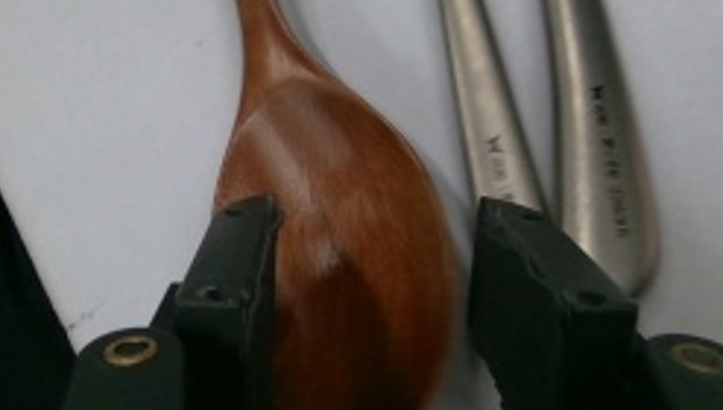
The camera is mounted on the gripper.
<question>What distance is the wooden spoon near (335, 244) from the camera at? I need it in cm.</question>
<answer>9.1 cm.</answer>
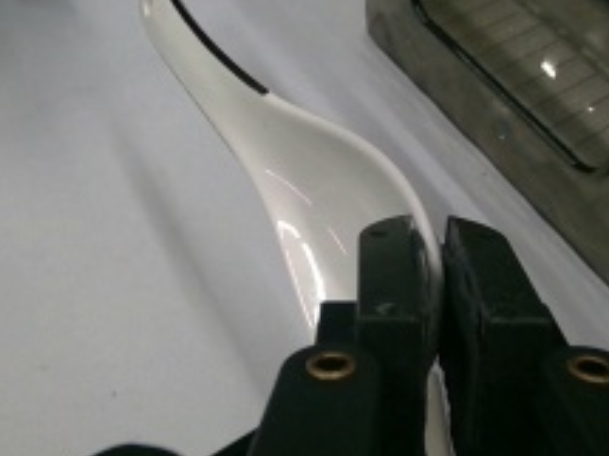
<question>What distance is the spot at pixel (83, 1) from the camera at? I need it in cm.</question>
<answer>25.7 cm.</answer>
